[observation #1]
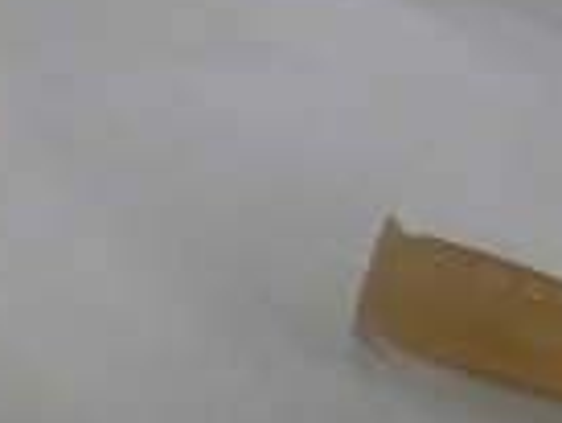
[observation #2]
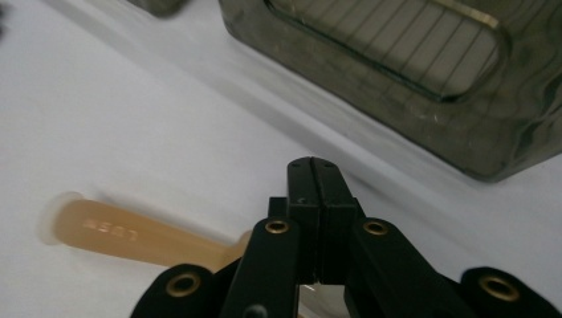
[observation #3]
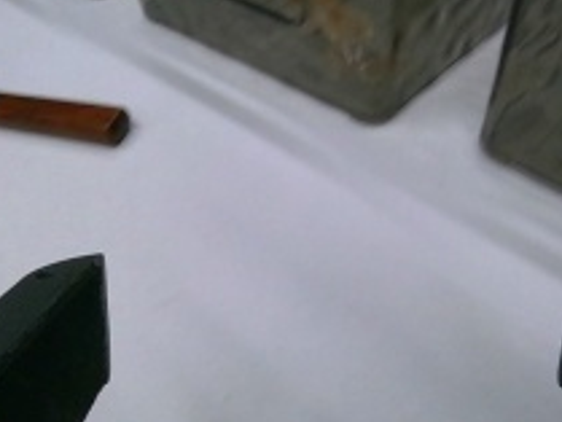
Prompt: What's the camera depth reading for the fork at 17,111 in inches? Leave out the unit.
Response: 9.4

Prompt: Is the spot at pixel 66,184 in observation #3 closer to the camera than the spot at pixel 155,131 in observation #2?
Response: no

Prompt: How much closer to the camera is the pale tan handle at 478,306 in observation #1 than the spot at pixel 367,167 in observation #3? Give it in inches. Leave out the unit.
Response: 2.4

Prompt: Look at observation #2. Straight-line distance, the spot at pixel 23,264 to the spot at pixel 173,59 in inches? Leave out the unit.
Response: 4.4

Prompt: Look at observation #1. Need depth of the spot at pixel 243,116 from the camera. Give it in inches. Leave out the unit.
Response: 7.5

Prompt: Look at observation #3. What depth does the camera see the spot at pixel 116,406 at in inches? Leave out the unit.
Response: 6.1

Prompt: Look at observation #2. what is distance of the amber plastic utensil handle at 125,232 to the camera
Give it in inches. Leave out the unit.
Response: 4.2

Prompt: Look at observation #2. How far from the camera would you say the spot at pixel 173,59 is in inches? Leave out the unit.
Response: 6.0

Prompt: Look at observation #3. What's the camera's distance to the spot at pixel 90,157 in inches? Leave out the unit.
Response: 9.0

